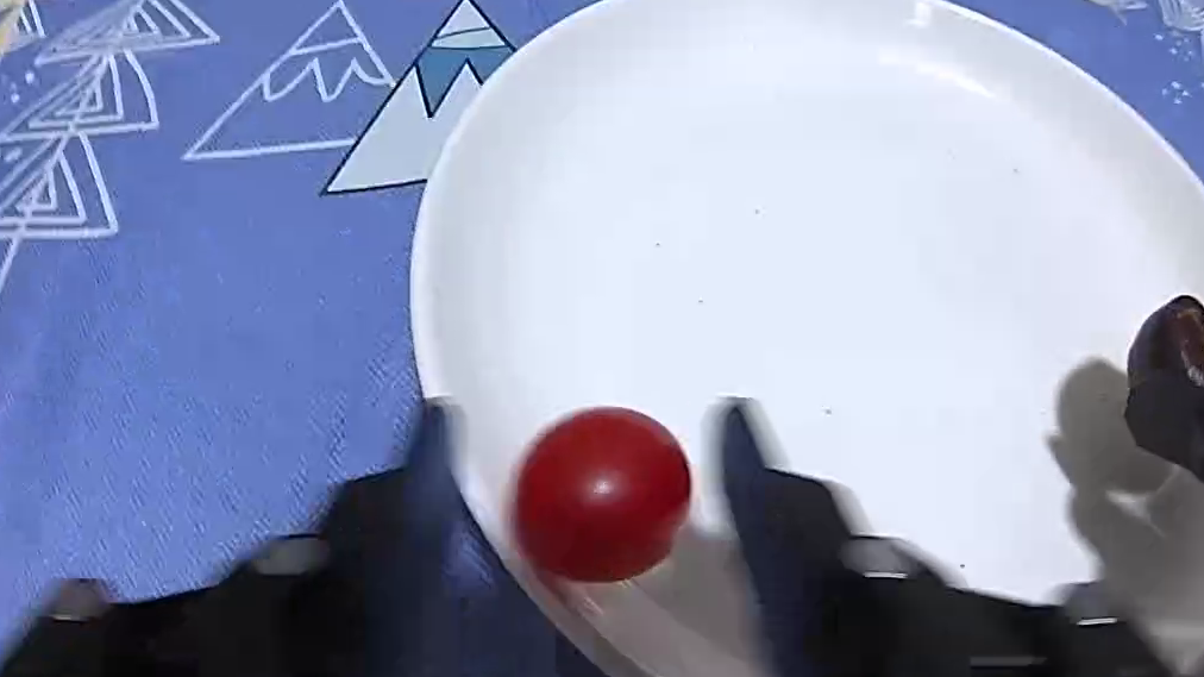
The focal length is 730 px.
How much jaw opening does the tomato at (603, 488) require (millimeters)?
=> 27
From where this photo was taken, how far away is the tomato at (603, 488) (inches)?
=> 4.0
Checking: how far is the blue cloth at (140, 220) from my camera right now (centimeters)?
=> 21.5
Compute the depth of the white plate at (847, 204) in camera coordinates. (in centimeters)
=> 21.6
